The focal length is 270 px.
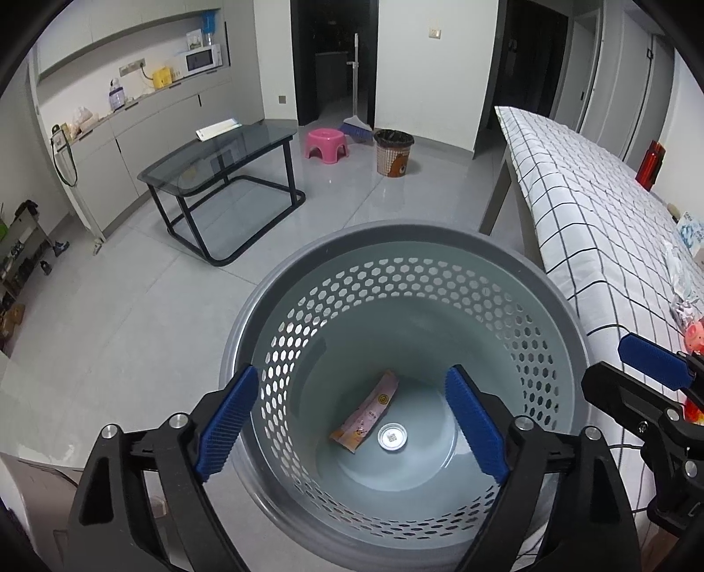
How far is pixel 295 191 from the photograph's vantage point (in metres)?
1.372

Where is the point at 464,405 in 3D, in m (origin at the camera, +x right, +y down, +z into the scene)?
(0.043, 0.043, 0.092)

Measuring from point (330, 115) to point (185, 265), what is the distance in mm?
2393

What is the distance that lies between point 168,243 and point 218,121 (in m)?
1.443

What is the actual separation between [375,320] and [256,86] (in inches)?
117.63

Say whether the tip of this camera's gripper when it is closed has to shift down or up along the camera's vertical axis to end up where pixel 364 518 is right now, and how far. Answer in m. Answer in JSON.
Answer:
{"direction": "down", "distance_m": 0.132}

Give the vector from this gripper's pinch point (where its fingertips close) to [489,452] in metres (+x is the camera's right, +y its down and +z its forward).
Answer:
(0.043, 0.015, -0.064)

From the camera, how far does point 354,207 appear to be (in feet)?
4.750

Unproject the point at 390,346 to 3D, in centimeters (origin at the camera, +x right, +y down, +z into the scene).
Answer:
(4.9, 6.9, 34.6)

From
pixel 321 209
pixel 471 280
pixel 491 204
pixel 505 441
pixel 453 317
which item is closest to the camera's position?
pixel 505 441

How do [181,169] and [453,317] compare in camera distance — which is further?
[181,169]

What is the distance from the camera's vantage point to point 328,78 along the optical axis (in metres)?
2.314

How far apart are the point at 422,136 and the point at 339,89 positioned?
1.411 meters

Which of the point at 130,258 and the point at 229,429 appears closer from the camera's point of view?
the point at 229,429

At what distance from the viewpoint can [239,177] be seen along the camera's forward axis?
1674 mm

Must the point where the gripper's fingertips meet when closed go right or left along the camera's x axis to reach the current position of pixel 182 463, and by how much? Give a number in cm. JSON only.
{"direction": "left", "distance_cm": 4.3}

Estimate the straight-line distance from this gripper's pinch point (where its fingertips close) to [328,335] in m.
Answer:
0.156

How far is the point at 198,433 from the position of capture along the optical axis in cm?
6.2

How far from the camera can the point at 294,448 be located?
0.197 metres

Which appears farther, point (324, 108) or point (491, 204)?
point (324, 108)

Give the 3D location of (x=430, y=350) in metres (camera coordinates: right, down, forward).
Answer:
(0.101, 0.073, 0.339)

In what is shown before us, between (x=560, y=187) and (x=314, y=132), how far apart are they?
1892mm

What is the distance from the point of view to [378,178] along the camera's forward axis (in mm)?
1654

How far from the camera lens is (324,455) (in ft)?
1.042

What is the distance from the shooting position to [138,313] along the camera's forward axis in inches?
39.55

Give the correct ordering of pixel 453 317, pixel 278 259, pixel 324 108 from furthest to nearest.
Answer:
pixel 324 108
pixel 278 259
pixel 453 317

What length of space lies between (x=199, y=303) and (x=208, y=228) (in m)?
0.531
